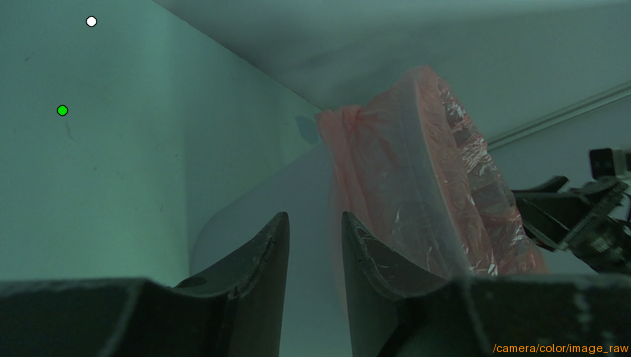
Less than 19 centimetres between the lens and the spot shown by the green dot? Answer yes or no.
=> No
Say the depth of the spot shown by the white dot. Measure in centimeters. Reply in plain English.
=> Close to 34.3 centimetres.
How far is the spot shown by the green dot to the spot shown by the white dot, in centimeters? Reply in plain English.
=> Estimated: 12.1 centimetres.
